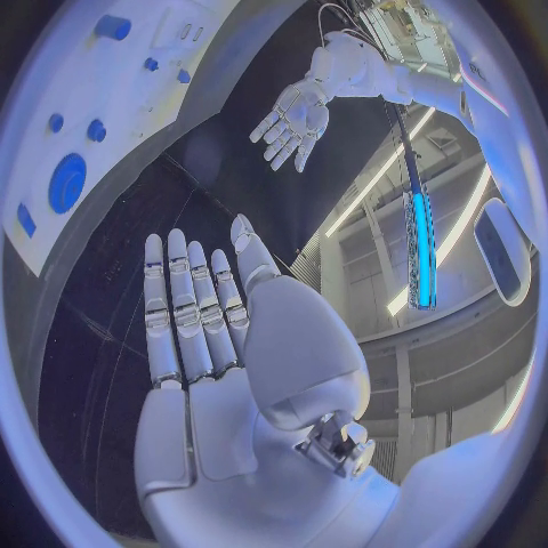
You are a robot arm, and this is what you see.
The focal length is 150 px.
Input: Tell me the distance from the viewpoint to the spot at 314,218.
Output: The z-distance from the camera to the spot at 314,218 is 132 centimetres.
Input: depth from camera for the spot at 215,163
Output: The spot at 215,163 lies at roughly 89 centimetres from the camera.
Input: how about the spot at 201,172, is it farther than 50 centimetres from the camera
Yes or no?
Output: Yes.
